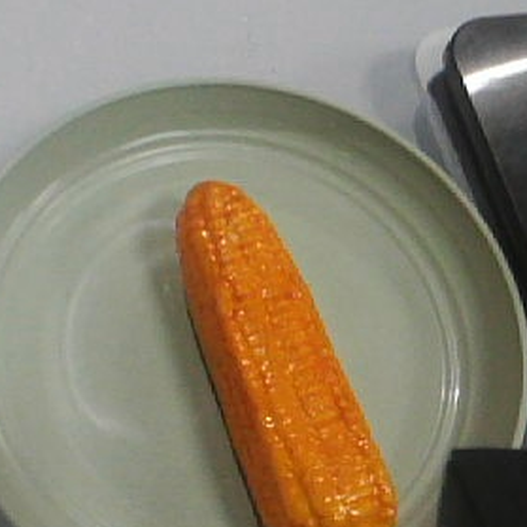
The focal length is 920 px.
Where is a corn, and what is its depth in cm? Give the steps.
Pixel: (312, 461)
Edge pixels: (218, 398), (335, 355)
Size in the image = √((335 - 218)² + (398 - 355)²) = 125 px
True size ≈ 3.9 cm
Distance = focal length · true size / size in the image = 920 · 3.9 / 125 = 28.7 cm
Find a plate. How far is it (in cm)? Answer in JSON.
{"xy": [72, 365], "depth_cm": 31.3}
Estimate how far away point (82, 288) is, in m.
0.326
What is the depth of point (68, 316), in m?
0.320
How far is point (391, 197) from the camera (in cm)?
35.7
